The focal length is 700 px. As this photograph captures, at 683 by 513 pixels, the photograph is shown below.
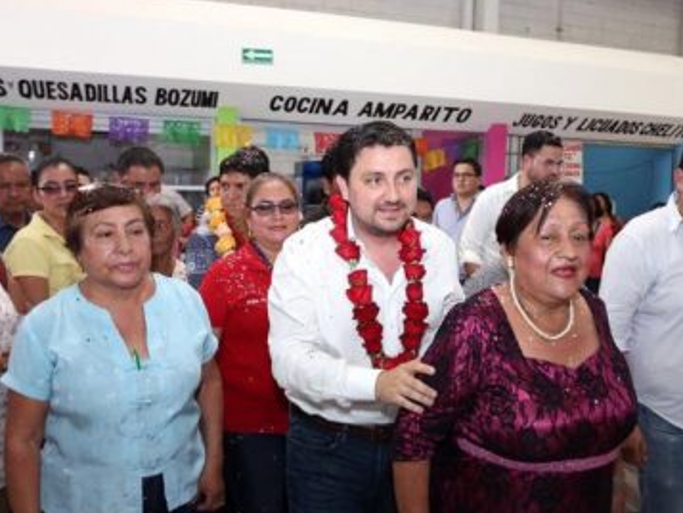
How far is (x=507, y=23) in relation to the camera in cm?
910

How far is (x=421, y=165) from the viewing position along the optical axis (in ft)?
23.8

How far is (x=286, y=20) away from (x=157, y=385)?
518 cm

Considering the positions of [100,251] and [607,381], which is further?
[100,251]

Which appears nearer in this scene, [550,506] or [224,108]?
[550,506]

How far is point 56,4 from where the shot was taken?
5.64 meters

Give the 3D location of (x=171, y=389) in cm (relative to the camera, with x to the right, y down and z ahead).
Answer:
(-40, 32, 172)

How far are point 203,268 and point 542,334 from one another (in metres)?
2.43

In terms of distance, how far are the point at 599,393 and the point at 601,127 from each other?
6299mm

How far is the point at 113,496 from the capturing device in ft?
5.46

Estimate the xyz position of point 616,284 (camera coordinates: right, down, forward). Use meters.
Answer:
(0.87, 0.09, 2.11)

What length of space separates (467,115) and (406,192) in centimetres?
511

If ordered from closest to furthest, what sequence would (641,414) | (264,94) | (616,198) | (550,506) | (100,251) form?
(550,506)
(100,251)
(641,414)
(264,94)
(616,198)

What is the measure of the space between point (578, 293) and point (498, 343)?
0.30 m

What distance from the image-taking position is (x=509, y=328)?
1.45 metres

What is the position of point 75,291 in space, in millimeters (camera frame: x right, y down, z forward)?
(-636, 87, 1758)

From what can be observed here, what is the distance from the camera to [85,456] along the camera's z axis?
168cm

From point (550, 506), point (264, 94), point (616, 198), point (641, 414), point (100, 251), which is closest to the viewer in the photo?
point (550, 506)

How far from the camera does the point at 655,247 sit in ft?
6.81

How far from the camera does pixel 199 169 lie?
7.15m

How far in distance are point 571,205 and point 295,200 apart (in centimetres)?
126

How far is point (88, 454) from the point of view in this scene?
5.50ft
